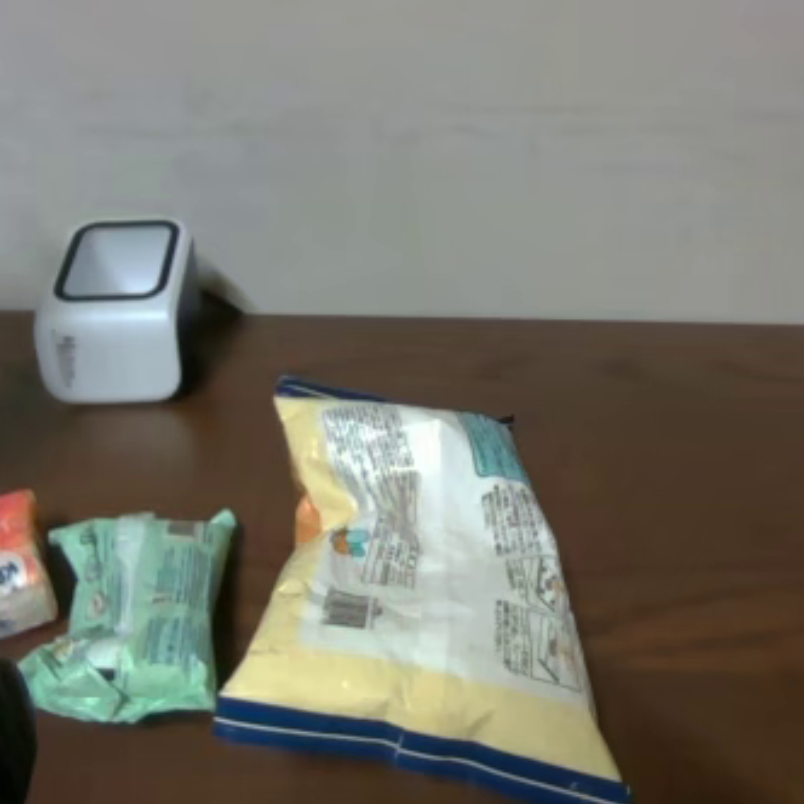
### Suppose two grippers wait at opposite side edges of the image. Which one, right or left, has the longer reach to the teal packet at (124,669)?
right

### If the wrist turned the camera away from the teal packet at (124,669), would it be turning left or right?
right

